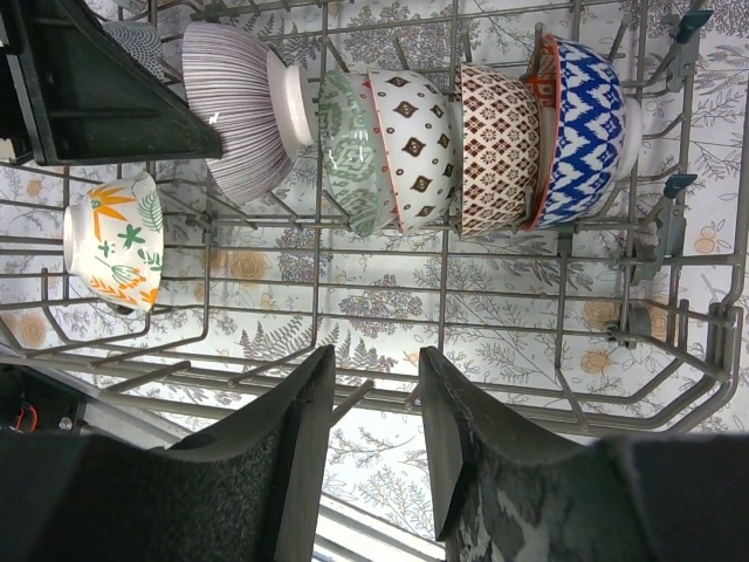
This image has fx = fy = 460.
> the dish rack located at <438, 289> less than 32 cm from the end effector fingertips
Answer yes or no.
Yes
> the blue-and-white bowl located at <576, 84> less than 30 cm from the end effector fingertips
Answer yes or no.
Yes
